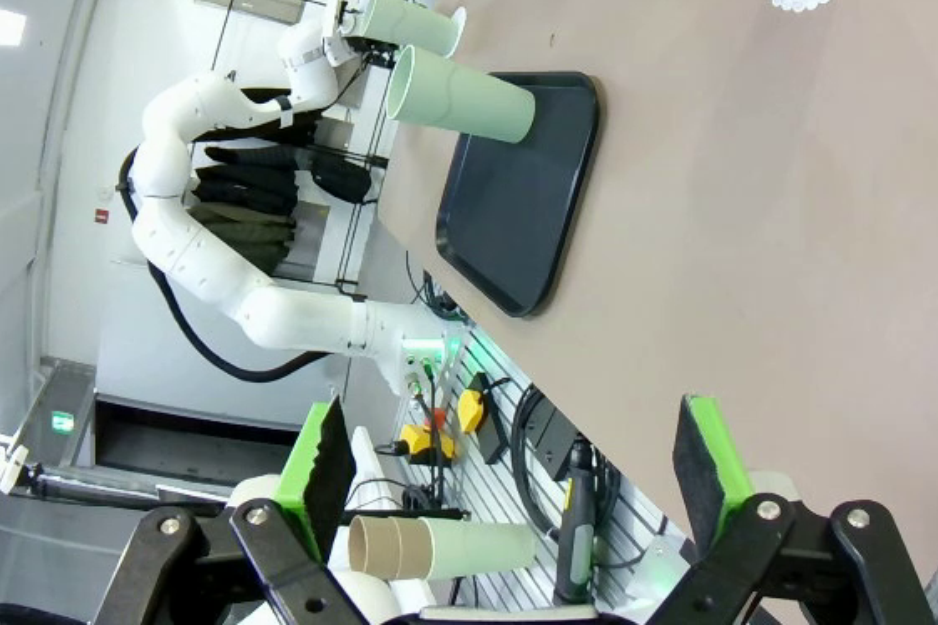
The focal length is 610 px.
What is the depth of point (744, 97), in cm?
41.2
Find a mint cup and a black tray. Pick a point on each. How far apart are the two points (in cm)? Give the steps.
Mint cup: pixel (433, 91), depth ≈ 62.8 cm
Black tray: pixel (512, 194), depth ≈ 71.3 cm
Gap in the image plane ≈ 13.4 cm
Depth gap = 71.3 - 62.8 = 8.5 cm
Total distance = √(gap in the image plane² + depth gap²) = √(13.4² + 8.5²) = 15.9 cm
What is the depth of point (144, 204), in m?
0.978
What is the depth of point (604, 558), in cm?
66.0
